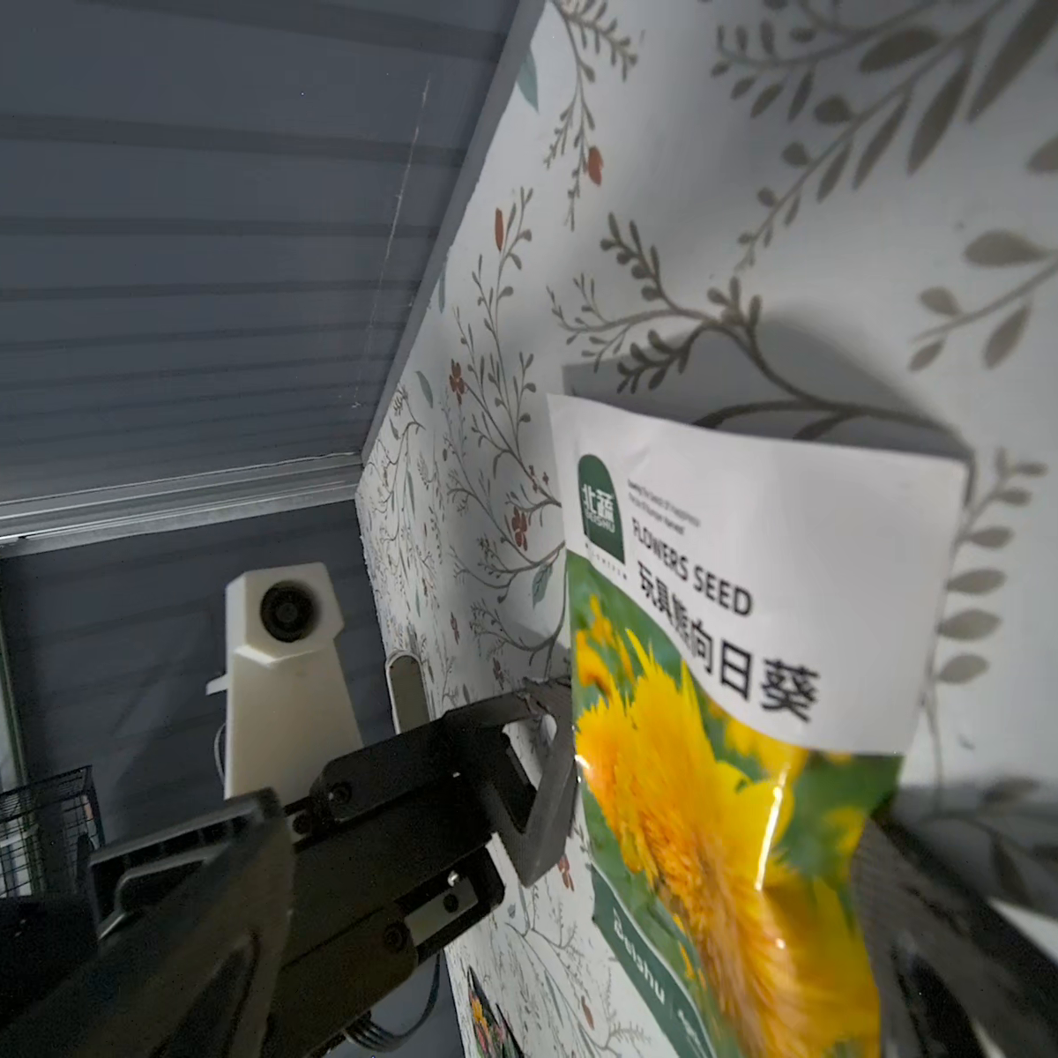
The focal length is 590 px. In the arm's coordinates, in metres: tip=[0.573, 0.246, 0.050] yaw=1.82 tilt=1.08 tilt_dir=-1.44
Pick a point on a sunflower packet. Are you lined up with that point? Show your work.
Sunflower packet: at (759, 560)
Spot straight below the gripper: (733, 787)
Gap right in the image ~ -0.001 m
Gap up in the image ~ 0.042 m
Image right, in the arm's axes = (cos(yaw), sin(yaw)) = (cos(1.82), sin(1.82)) = (-0.247, 0.969)
Image up, in the arm's axes = (-sin(yaw), cos(yaw)) = (-0.969, -0.247)
Move = gap right * image right + gap up * image up = -0.001 * (-0.247, 0.969) + 0.042 * (-0.969, -0.247) = (-0.040, -0.011) m
Goal = tip + move = (0.573, 0.246) + (-0.040, -0.011) = (0.533, 0.235) m
Length of the move = sqrt((-0.040)**2 + (-0.011)**2) = 0.041 m
Lined up (within 0.02 m)? 0.041 >= 0.02, so no
